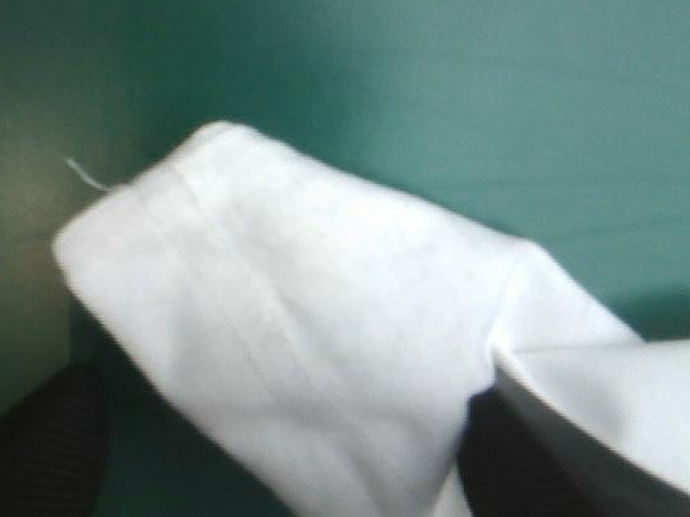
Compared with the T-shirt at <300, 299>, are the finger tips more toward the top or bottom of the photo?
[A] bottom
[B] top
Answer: [A]
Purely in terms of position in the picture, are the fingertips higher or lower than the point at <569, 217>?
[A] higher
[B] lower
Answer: [B]
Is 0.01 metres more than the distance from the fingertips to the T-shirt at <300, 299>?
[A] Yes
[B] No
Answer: [B]
